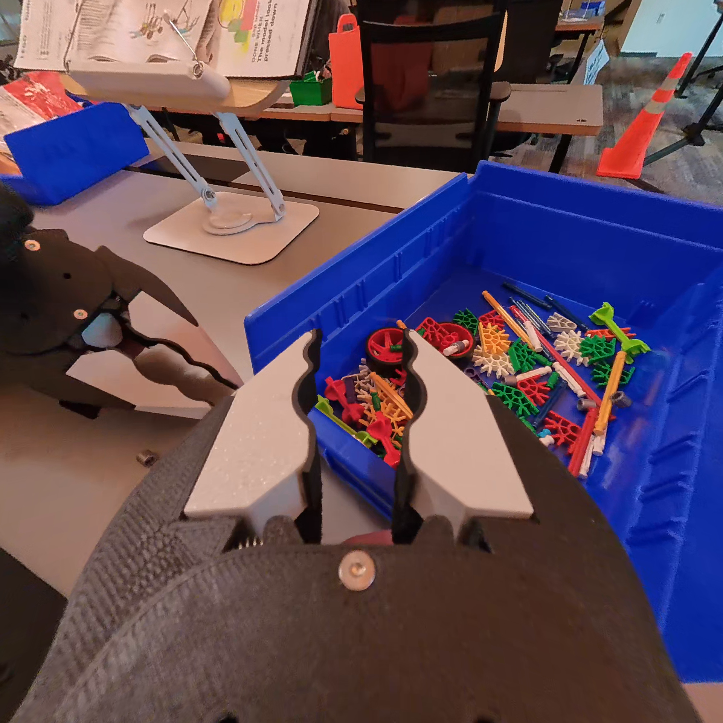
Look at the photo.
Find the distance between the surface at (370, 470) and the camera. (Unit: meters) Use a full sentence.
In this image, the depth of the surface at (370, 470) is roughly 0.161 metres.

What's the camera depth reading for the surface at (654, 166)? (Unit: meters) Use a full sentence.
From the lens, the surface at (654, 166) is about 2.532 metres away.

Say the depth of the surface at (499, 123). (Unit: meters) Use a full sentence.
The distance between the lens and the surface at (499, 123) is 1.276 metres.

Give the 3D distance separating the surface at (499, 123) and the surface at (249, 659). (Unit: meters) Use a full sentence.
In the real scene, the surface at (499, 123) and the surface at (249, 659) are separated by 1.722 metres, point to point.

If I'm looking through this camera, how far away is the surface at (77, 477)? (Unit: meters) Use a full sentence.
The distance from the camera to the surface at (77, 477) is 0.222 metres.

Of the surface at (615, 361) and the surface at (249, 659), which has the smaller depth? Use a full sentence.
Out of the surface at (615, 361) and the surface at (249, 659), closest to the camera is the surface at (249, 659).

